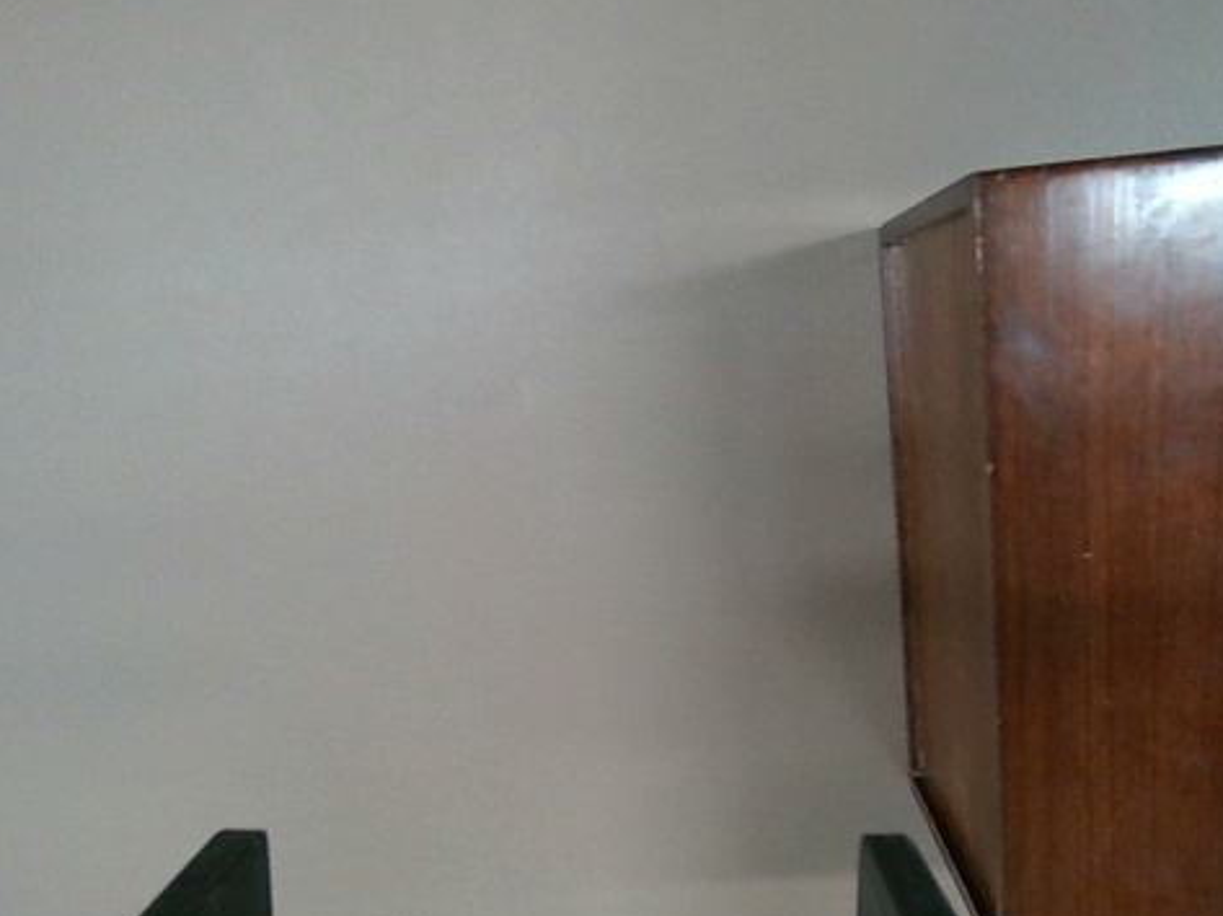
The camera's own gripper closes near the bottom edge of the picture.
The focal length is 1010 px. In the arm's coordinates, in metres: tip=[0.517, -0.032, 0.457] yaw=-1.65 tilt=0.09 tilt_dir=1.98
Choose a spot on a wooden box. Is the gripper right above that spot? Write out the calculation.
Wooden box: pixel (1188, 547)
Going straight down, the gripper lands at: (672, 509)
Error right in the picture ~ 0.212 m
Error up in the picture ~ 0.013 m, ignoring height (the point only appears below the landing spot because of the viewpoint)
Picture right, in the arm's axes = (cos(yaw), sin(yaw)) = (cos(-1.65), sin(-1.65)) = (-0.079, -0.997)
Picture up, in the arm's axes = (-sin(yaw), cos(yaw)) = (0.997, -0.079)
Move = error right * picture right + error up * picture up = 0.212 * (-0.079, -0.997) + 0.013 * (0.997, -0.079) = (-0.004, -0.212) m
Target = tip + move = (0.517, -0.032) + (-0.004, -0.212) = (0.513, -0.244) m
Distance to move = sqrt((-0.004)**2 + (-0.212)**2) = 0.212 m
Lined up (within 0.02 m)? 0.212 >= 0.02, so no
